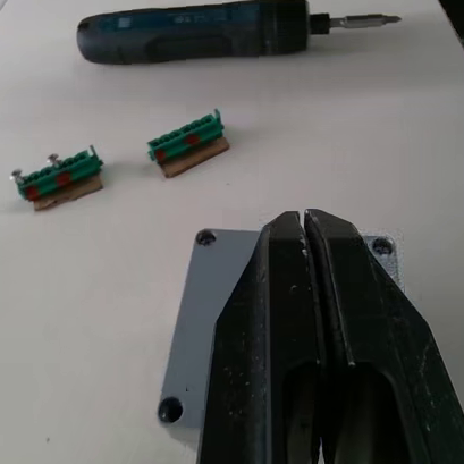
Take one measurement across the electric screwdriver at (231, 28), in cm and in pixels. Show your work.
Actual size ≈ 24.4 cm
Edge pixels: (77, 40), (398, 17)
Size in pixels = √((398 − 77)² + (40 − 17)²) = 322 px
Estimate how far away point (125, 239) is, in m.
0.247
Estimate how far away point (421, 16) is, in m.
0.355
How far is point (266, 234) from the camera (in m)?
0.079
